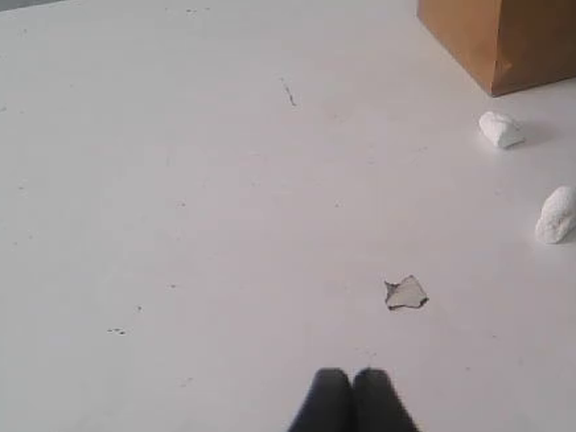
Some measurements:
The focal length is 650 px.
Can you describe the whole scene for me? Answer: A pale, mostly bare surface with small dark marks and scuffs fills the view. Two white lumps lie toward the right side below a brown boxy object, and a small angular pale patch with dark edges sits nearer the camera. The dark tips of a gripper show at the bottom edge.
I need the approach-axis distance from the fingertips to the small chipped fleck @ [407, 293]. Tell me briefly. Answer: 18.9 centimetres along the approach axis.
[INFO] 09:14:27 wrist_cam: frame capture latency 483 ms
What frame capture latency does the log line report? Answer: The log line reports a frame capture latency of 483 ms.
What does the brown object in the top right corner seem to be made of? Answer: It looks like it is made of cardboard, though it could be wood.
